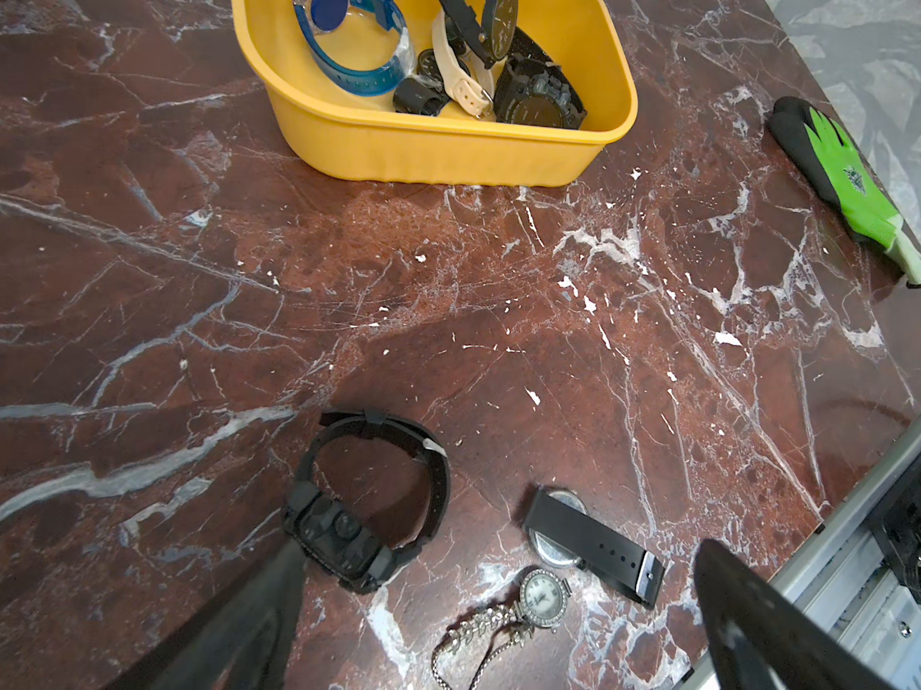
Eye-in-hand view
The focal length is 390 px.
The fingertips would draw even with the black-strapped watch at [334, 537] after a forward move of four centimetres.
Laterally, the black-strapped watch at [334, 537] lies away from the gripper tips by seven centimetres left.
